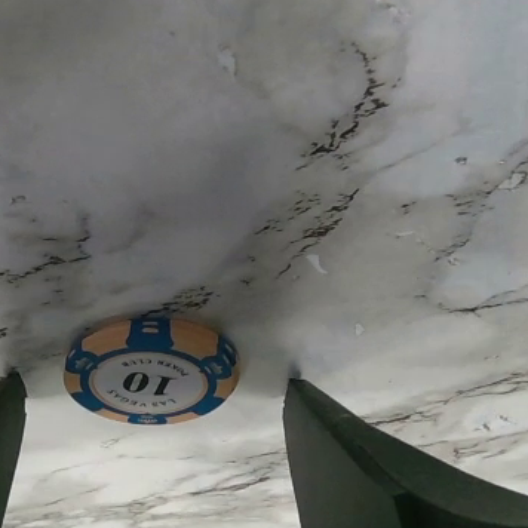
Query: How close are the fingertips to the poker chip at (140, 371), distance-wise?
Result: 0.019 m
